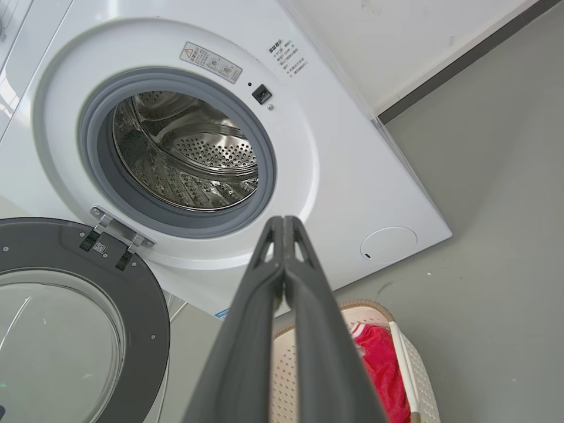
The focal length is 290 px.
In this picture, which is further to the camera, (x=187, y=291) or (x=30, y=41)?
(x=187, y=291)

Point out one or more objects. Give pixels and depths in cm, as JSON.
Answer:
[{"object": "door", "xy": [23, 247], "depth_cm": 47.5}]

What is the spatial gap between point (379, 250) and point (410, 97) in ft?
2.048

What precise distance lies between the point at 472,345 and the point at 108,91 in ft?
2.321

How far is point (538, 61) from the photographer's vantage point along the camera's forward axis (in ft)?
2.359

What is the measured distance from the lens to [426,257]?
630 millimetres

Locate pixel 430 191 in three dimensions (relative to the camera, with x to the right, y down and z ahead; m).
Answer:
(0.371, -0.051, 0.726)

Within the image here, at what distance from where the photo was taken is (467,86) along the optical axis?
33.66 inches

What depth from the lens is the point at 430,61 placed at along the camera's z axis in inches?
35.14

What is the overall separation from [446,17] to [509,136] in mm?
421

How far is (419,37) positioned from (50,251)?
1.071 metres

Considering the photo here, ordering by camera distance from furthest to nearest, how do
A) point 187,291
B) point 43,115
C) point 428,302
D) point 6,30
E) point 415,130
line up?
1. point 415,130
2. point 187,291
3. point 428,302
4. point 43,115
5. point 6,30

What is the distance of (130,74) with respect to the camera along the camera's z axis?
0.410 m

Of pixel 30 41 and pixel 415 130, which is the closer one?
pixel 30 41

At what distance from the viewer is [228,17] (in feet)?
1.138

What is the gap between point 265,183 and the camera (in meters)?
0.522

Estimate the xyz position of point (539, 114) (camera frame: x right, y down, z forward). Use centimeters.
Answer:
(57.9, -21.8, 63.5)

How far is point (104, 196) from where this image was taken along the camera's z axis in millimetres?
560
